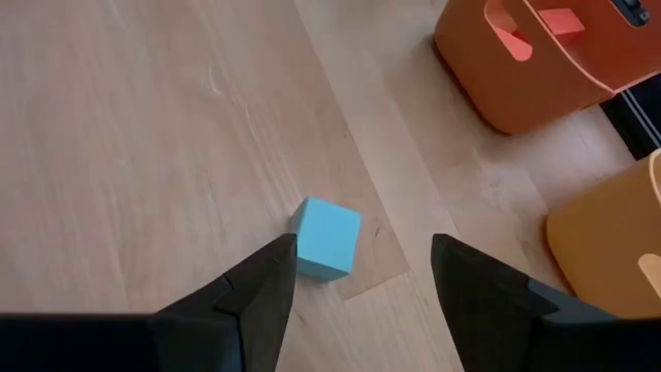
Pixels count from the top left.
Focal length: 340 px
Compared with the jaws, is the light blue cube at (327, 238) on the left or the right?
A: left
B: right
-> A
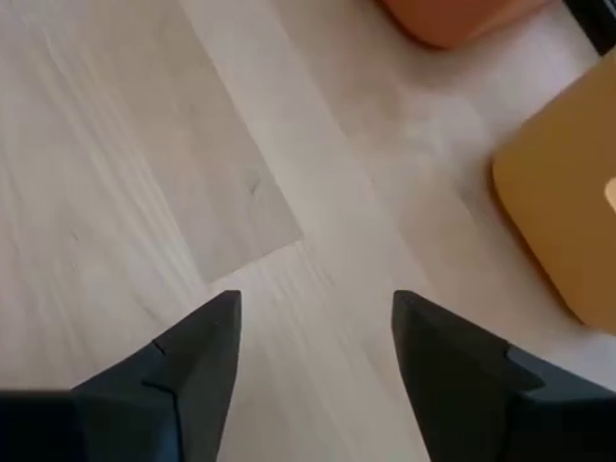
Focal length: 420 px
Compared with the jaws, is the yellow bin at (596, 193) on the left or the right?
A: right
B: left
-> A
